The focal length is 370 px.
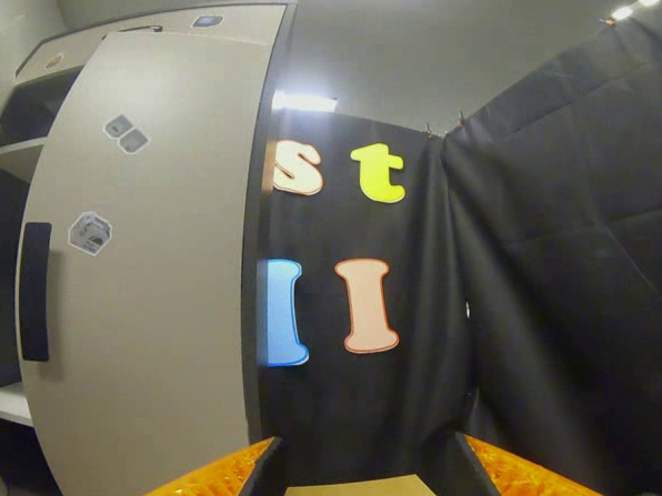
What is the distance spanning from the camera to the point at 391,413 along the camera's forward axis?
90.8 cm

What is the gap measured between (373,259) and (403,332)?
10.30 inches

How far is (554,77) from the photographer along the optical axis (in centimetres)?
72.1

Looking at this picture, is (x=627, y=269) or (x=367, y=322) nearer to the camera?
(x=627, y=269)

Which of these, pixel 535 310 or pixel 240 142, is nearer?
pixel 240 142

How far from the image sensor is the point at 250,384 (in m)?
0.352

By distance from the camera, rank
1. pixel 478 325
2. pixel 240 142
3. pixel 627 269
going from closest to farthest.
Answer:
1. pixel 240 142
2. pixel 627 269
3. pixel 478 325

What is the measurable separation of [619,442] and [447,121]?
145.5cm

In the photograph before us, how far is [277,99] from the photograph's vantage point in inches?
17.91

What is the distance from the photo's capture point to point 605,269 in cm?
57.7

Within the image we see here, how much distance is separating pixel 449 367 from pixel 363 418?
309 millimetres

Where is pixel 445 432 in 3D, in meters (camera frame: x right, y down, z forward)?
(0.340, 0.623, 0.888)

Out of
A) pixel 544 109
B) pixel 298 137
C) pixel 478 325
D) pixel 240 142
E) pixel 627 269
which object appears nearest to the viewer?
pixel 240 142

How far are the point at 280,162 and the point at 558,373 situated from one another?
3.374 ft

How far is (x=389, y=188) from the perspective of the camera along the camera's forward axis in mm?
1158

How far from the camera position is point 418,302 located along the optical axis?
1.034 m

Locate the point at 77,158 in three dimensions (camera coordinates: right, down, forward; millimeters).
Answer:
(-283, -124, 311)

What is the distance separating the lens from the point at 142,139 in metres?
0.348

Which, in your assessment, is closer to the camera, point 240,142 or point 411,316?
point 240,142

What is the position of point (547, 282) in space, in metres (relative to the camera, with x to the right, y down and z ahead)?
(0.520, 0.081, 0.739)

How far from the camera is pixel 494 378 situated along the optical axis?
34.09 inches

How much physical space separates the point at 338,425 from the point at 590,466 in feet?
2.241

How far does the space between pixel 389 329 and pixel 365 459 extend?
44.9cm
